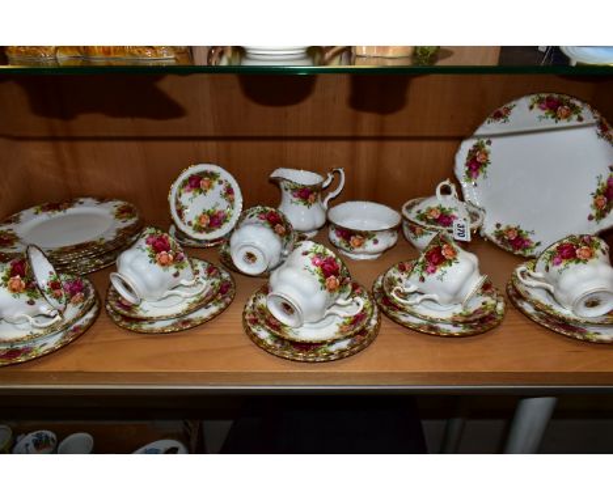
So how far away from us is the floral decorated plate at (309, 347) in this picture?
Around 97.8 cm.
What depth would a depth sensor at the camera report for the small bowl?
Around 115.3 cm.
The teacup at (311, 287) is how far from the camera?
Around 98.4 cm.
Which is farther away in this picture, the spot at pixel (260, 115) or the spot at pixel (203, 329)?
The spot at pixel (260, 115).
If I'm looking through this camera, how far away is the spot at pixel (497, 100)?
Around 117.4 cm.
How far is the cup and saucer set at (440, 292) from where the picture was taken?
Around 102.2 cm.
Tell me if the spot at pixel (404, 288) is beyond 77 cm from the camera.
Yes.
